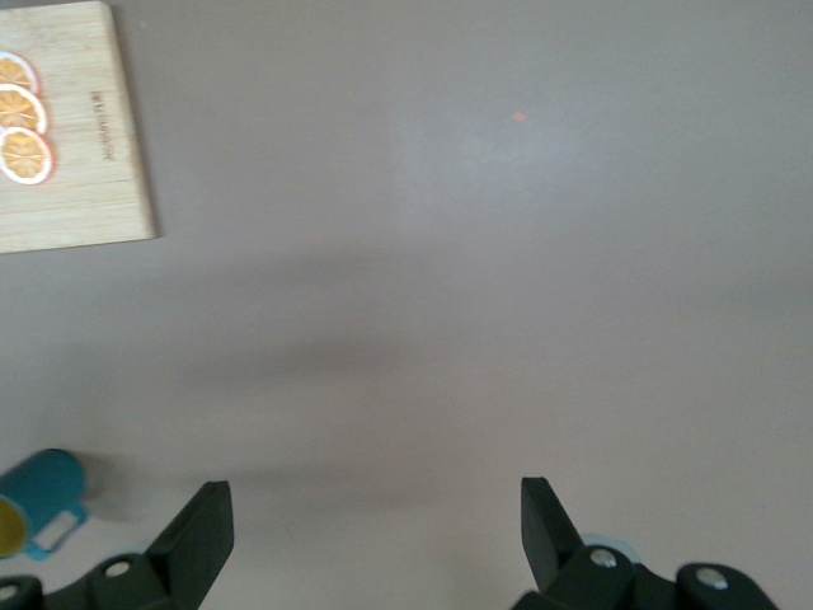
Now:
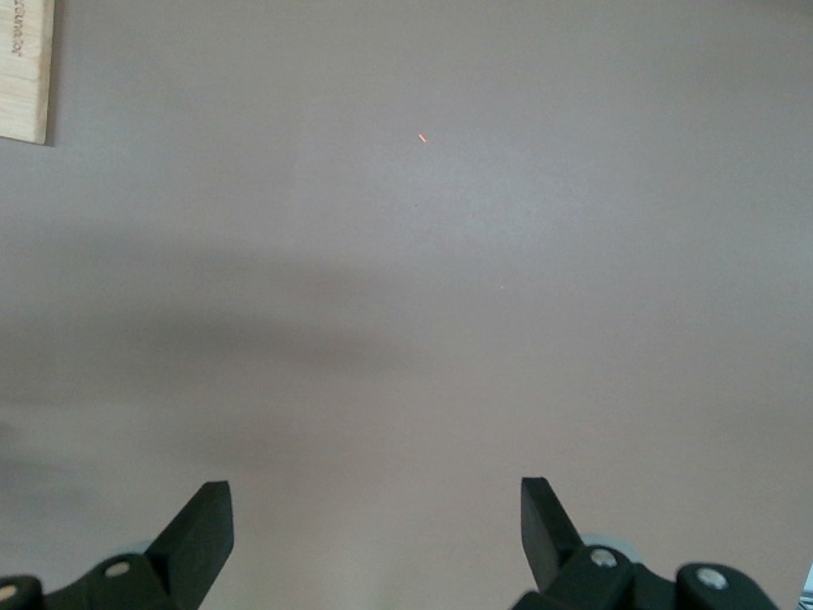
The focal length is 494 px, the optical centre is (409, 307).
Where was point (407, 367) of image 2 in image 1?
[558, 354]
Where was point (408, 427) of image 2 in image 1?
[573, 413]
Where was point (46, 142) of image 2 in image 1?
[156, 235]
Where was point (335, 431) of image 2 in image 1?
[502, 435]
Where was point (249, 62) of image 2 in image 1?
[324, 95]
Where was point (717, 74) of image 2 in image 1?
out of view
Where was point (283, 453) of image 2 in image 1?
[455, 468]
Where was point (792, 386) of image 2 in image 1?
out of view
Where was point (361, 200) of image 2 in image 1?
[471, 199]
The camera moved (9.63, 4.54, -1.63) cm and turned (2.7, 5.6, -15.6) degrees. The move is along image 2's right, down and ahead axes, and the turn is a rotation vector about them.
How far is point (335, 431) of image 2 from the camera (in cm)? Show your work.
Match in image 1: (502, 435)
Lens distortion: small
Without the rotation = (502, 435) rotated by (-2.7, -5.6, 15.6) degrees = (413, 472)
Parallax in x = 413 − 335 = 78 px
Pixels from centre = 413 − 409 = 4 px
Depth = (focal length × move right − pixels from centre × move ahead) / parallax = (494 × 9.63 − 4 × (-1.63)) / 78 = (4757.22 − (-6.52)) / 78 = 4763.74 / 78 = 61.1 cm
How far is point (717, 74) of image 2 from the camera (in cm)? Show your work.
Match in image 1: out of view, so can't triangulate
Depth by eye ≈ 54.9 cm
